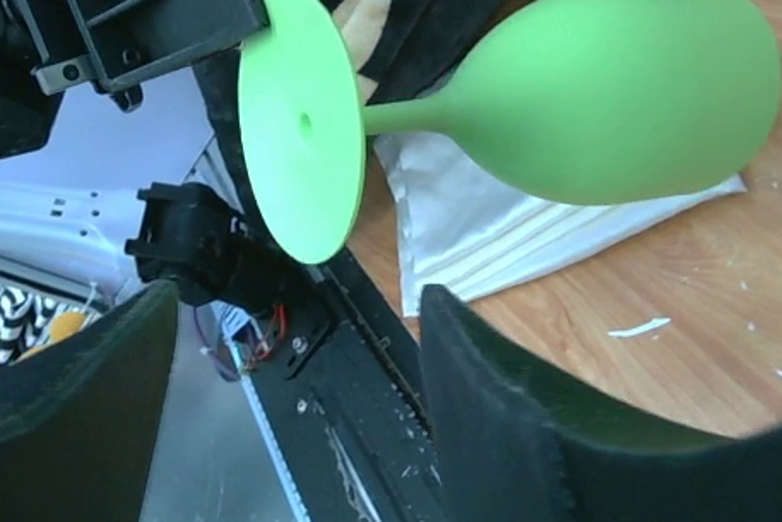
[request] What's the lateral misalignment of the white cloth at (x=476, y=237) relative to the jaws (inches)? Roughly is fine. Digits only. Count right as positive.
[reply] 4
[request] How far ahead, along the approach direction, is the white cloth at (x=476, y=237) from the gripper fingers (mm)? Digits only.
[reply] 190
